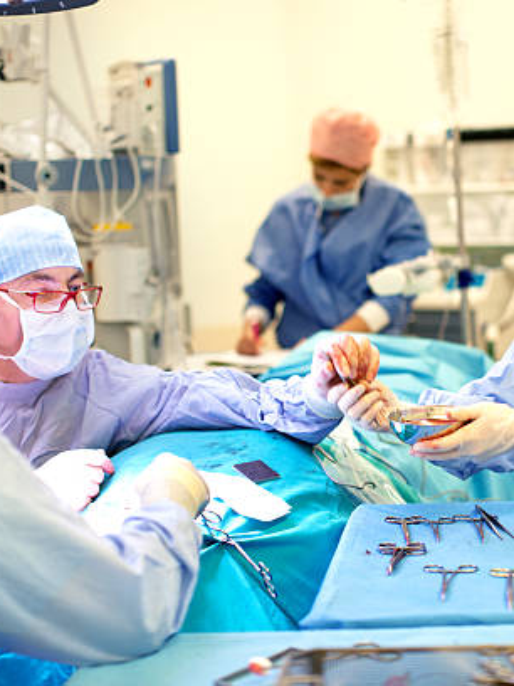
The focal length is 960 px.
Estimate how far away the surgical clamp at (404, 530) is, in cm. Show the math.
Edges: (384, 521), (423, 521)
True span parallel to the image plane: about 6.7 cm
Apparent span = 423 - 384 = 39 px
Distance = focal length * true span / apparent span = 960 * 6.7 / 39 = 164.9 cm
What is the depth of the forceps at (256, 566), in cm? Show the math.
Edges: (201, 515), (278, 596)
True span parallel to the image plane: about 19.0 cm
Apparent span = sqrt((278 - 201)^2 + (596 - 515)^2) = 112 px
Distance = focal length * true span / apparent span = 960 * 19.0 / 112 = 162.9 cm
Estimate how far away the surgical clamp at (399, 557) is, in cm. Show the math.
Edges: (378, 550), (426, 550)
True span parallel to the image plane: about 7.5 cm
Apparent span = 426 - 378 = 48 px
Distance = focal length * true span / apparent span = 960 * 7.5 / 48 = 150.0 cm
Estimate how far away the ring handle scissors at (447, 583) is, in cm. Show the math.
Edges: (423, 569), (478, 569)
True span parallel to the image plane: about 8.0 cm
Apparent span = 478 - 423 = 55 px
Distance = focal length * true span / apparent span = 960 * 8.0 / 55 = 139.6 cm
